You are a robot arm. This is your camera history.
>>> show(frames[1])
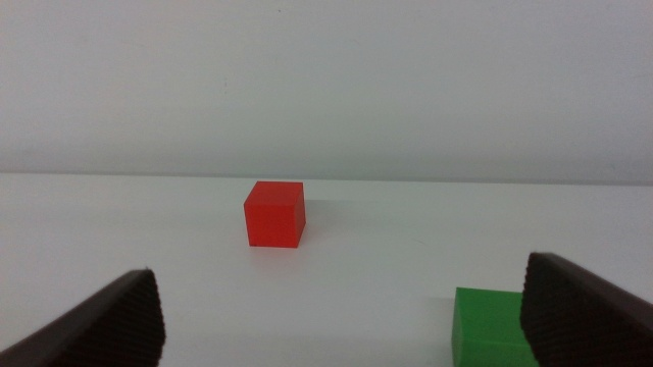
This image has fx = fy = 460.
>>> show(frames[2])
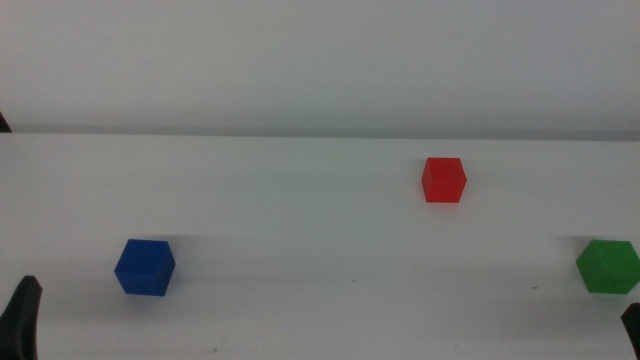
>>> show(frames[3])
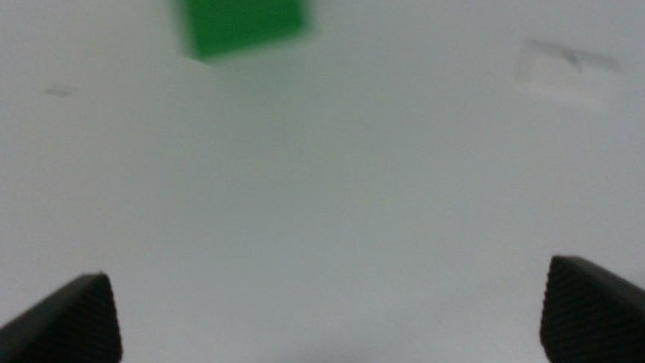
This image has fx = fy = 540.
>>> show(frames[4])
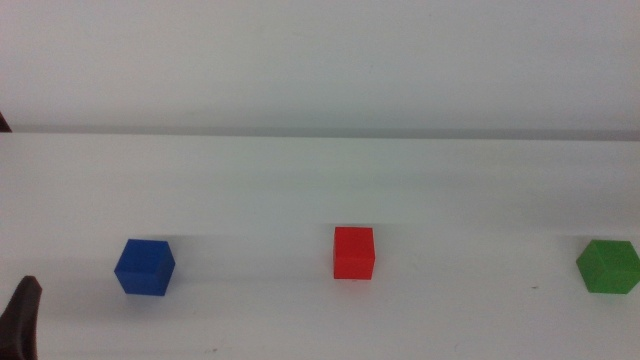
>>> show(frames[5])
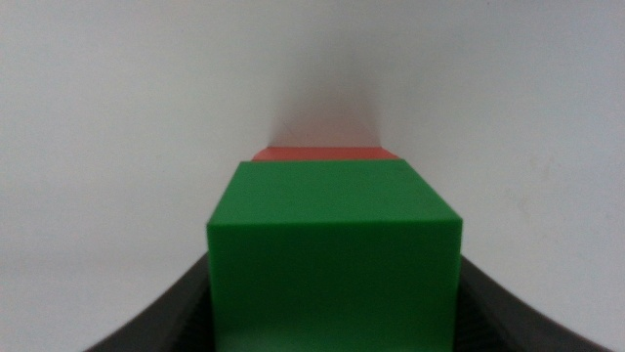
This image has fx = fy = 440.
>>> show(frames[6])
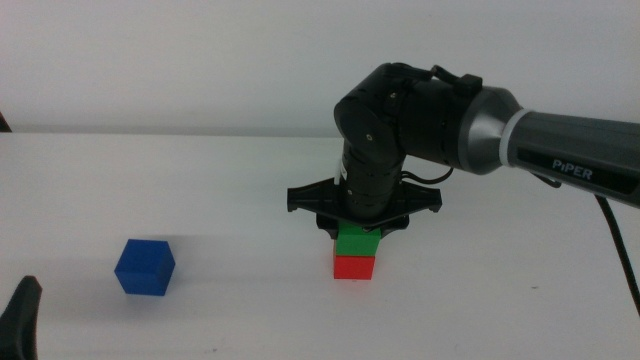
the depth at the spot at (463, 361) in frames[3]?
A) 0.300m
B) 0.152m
A)
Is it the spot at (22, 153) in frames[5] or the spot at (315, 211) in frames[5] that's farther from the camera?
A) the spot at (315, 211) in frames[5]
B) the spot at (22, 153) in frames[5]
B)
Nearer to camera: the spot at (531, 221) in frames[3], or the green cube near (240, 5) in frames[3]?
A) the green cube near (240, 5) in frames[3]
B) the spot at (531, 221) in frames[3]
A)
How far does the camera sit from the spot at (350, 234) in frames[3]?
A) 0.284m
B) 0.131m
A)
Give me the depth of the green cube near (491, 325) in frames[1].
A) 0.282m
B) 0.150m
A)
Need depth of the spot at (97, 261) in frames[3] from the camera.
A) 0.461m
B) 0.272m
B)
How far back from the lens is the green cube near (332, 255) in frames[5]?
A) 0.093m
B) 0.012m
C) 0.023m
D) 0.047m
A)
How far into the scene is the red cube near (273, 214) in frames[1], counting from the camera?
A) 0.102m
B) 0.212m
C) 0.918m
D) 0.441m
D)
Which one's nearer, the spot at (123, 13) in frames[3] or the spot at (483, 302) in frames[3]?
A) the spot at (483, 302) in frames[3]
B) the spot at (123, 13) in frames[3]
B)
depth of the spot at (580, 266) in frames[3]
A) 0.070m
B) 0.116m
B)
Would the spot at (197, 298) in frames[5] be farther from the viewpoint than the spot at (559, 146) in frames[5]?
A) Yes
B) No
B)
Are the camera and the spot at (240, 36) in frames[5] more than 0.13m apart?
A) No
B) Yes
B)
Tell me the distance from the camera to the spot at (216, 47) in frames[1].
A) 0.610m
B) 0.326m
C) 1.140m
A)
